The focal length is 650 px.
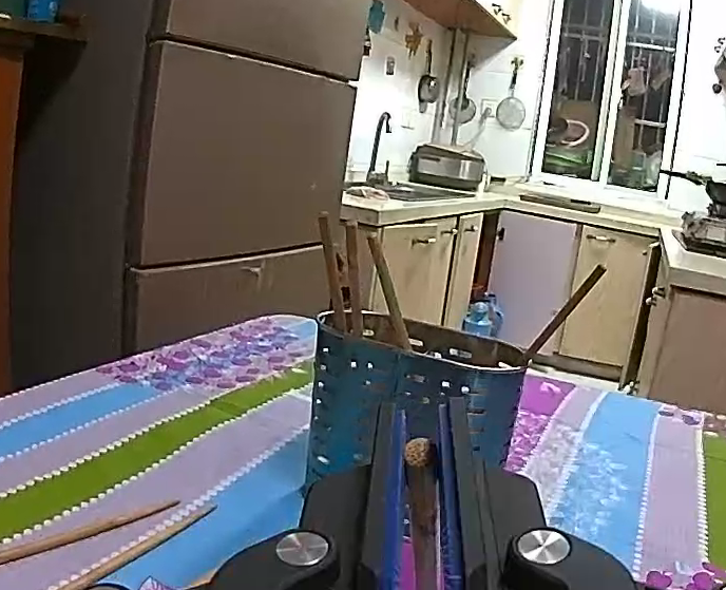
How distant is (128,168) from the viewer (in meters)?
0.943

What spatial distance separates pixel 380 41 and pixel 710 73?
1783 mm

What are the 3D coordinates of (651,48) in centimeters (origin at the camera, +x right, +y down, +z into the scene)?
(158.2, -135.3, 315.2)

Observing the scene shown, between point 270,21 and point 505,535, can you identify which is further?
point 270,21

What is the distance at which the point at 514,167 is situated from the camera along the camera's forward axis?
3470mm

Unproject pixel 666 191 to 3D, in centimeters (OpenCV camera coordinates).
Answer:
(163.0, -54.4, 320.8)

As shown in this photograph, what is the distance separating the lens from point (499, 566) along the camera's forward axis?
0.081 metres

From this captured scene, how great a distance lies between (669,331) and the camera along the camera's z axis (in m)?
1.508

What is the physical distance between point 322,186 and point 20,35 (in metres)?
0.675

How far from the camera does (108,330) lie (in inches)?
40.00

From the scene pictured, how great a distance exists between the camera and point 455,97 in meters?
3.497

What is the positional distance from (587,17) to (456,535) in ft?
12.269

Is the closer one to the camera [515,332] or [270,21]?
[270,21]

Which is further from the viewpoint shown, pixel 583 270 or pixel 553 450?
pixel 583 270

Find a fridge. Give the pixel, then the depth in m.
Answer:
(209, 80), 0.970 m

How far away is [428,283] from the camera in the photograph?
7.510ft

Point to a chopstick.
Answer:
(422,587)

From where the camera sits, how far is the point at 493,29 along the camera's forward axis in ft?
10.199

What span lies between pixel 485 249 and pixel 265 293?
1983mm
